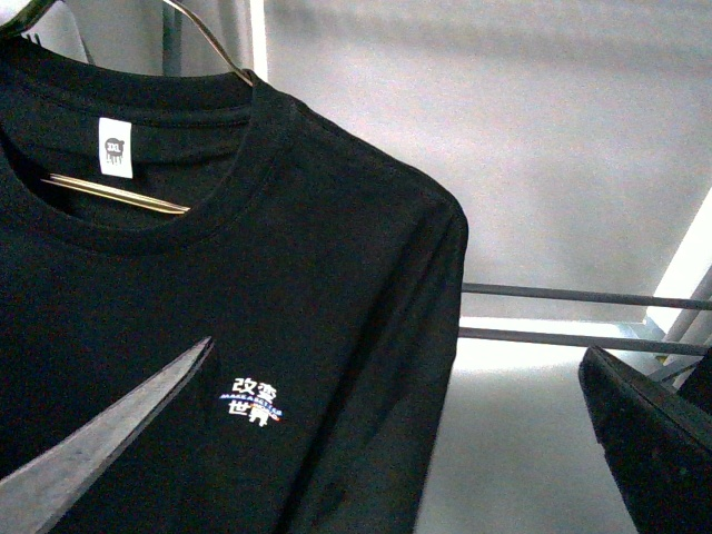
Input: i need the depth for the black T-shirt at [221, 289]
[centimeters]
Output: 25.1 centimeters.
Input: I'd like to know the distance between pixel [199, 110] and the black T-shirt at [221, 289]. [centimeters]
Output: 10.2 centimeters.
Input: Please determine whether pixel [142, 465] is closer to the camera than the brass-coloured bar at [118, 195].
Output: Yes.
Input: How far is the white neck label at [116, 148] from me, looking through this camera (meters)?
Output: 0.248 meters.
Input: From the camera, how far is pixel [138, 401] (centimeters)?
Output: 7.6 centimeters.
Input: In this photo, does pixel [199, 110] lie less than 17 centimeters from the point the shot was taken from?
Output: No.
